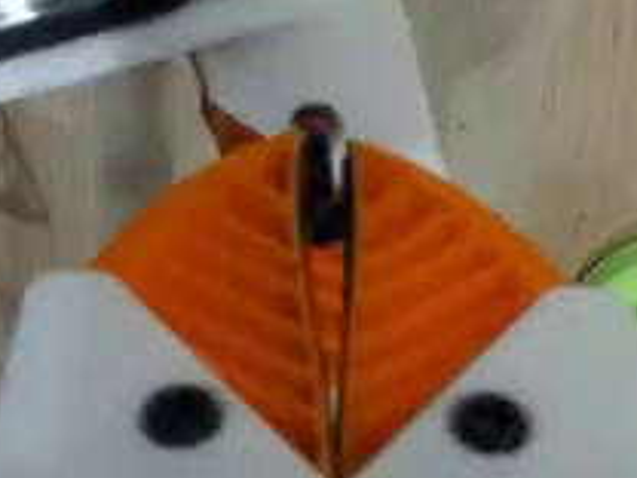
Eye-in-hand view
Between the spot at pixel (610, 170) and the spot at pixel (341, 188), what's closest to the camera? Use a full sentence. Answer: Comparing the spot at pixel (610, 170) with the spot at pixel (341, 188), the nearer to the camera is the spot at pixel (341, 188).
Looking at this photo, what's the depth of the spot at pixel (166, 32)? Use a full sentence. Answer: The distance between the lens and the spot at pixel (166, 32) is 19 centimeters.
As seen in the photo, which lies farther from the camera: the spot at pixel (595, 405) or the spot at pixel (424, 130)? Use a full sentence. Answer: Of the pair the spot at pixel (595, 405) and the spot at pixel (424, 130), the one farther out is the spot at pixel (424, 130).
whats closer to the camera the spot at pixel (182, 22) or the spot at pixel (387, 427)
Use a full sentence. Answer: Of the spot at pixel (182, 22) and the spot at pixel (387, 427), nearest the camera position is the spot at pixel (387, 427).
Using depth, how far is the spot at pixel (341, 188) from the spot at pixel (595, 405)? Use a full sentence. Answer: Going straight from the spot at pixel (341, 188) to the spot at pixel (595, 405) covers 6 centimeters.
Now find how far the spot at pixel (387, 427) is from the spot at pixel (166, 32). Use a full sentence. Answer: distance from the spot at pixel (166, 32) to the spot at pixel (387, 427) is roughly 8 centimeters
